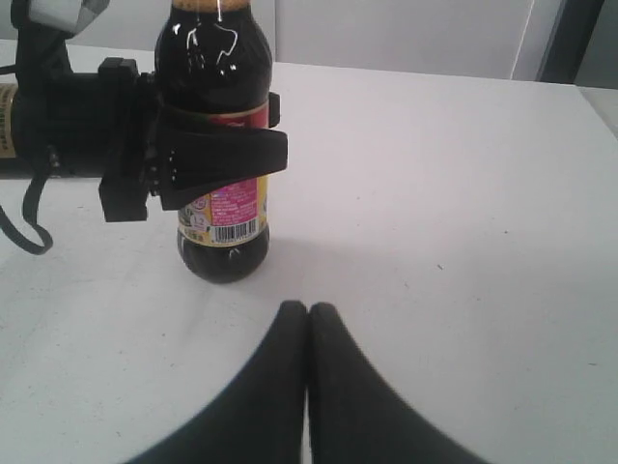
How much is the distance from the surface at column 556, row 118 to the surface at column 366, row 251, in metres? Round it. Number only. 0.35
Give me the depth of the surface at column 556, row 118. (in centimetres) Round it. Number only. 57
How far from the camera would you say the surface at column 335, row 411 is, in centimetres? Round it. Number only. 7
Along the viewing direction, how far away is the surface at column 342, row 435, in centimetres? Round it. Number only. 6
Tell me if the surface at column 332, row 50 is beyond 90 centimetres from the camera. Yes.
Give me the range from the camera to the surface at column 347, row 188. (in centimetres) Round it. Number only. 44
